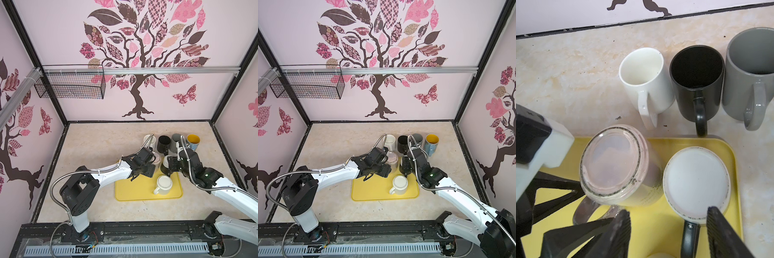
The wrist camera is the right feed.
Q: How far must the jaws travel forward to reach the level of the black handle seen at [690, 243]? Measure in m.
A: Around 0.044 m forward.
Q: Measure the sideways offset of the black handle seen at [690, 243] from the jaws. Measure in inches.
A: Close to 1.0 in to the right.
